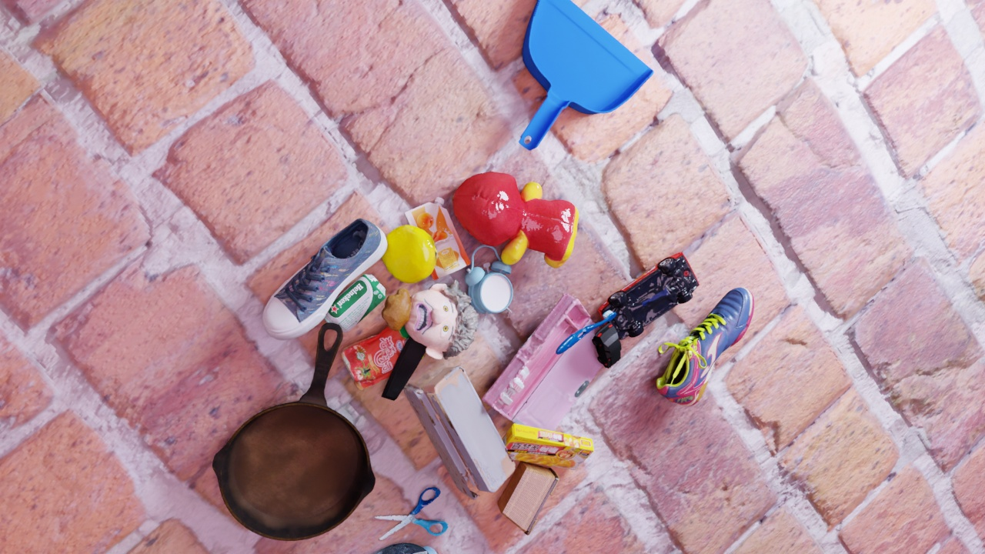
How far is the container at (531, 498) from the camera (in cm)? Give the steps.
Opposite edges: (549, 467), (517, 526)
True size across the view ≈ 11.6 cm
Size in the image = sqrt((549 - 517)^2 + (526 - 467)^2) = 67 px
Focal length ≈ 710 px
Depth = focal length * true size / size in the image = 710 * 11.6 / 67 = 122.9 cm
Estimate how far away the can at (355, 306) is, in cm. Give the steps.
Opposite edges: (327, 322), (377, 279)
True size across the view ≈ 10.5 cm
Size in the image = sqrt((377 - 327)^2 + (322 - 279)^2) = 66 px
Depth = focal length * true size / size in the image = 710 * 10.5 / 66 = 113.0 cm
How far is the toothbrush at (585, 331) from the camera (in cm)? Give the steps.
Opposite edges: (555, 351), (614, 311)
True size across the view ≈ 12.1 cm
Size in the image = sqrt((614 - 555)^2 + (351 - 311)^2) = 71 px
Depth = focal length * true size / size in the image = 710 * 12.1 / 71 = 121.0 cm
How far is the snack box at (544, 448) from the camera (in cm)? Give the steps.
Opposite edges: (505, 438), (589, 454)
True size across the view ≈ 14.9 cm
Size in the image = sqrt((589 - 505)^2 + (454 - 438)^2) = 86 px
Depth = focal length * true size / size in the image = 710 * 14.9 / 86 = 123.0 cm
